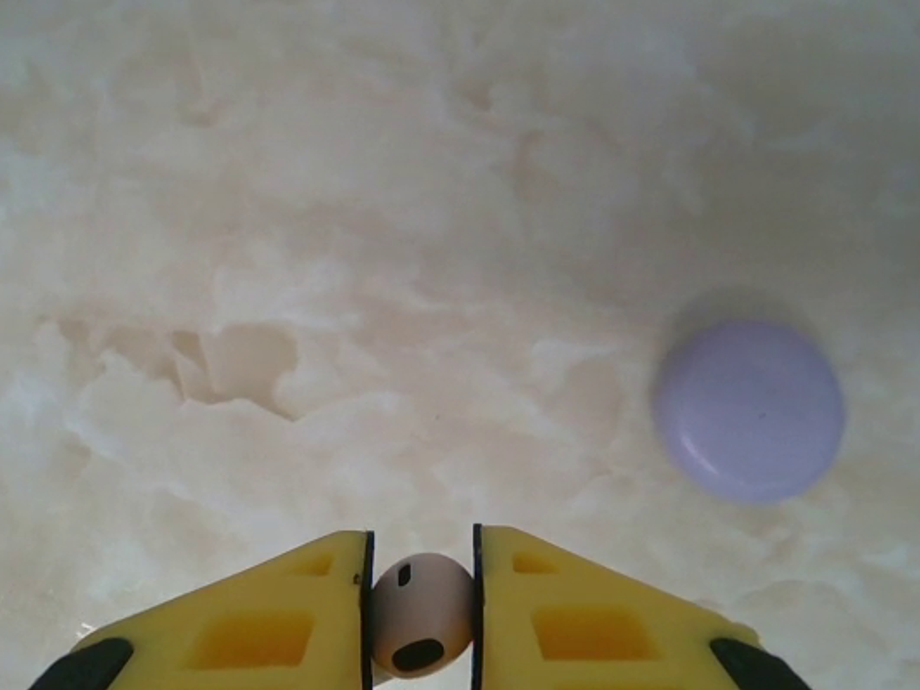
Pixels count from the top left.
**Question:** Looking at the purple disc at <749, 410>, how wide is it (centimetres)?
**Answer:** Best guess: 5 cm.

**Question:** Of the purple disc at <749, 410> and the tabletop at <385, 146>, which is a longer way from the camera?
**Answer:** Farther: the tabletop

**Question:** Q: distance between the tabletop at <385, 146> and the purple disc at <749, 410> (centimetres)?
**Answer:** Looks like 13 cm.

